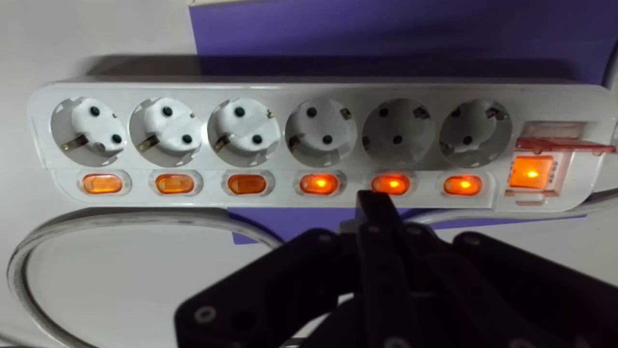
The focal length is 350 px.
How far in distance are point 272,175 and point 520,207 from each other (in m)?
0.15

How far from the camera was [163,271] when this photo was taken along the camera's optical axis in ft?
0.90

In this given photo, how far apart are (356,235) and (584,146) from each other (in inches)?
4.96

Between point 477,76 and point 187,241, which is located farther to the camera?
point 187,241

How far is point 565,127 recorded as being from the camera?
19.0cm

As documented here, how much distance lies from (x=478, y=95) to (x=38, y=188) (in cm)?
28.7

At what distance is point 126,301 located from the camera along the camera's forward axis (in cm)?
28.3

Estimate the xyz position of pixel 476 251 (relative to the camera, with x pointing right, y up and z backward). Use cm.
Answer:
(5.4, -2.5, -11.6)

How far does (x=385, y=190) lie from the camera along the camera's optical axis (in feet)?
0.68

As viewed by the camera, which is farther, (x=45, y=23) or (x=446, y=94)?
(x=45, y=23)

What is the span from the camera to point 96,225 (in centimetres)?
24.3

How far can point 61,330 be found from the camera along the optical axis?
0.29m

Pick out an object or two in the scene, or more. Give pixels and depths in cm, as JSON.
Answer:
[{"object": "square main switch", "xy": [531, 173], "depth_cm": 20.4}, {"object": "white power strip", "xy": [282, 166], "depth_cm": 20.1}]

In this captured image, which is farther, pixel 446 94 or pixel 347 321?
pixel 446 94

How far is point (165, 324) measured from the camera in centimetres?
8.0

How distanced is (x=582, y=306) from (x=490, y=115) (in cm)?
13.3

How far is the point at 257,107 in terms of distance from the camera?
0.20 m

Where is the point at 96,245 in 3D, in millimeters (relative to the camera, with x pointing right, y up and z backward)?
(-159, -52, -263)
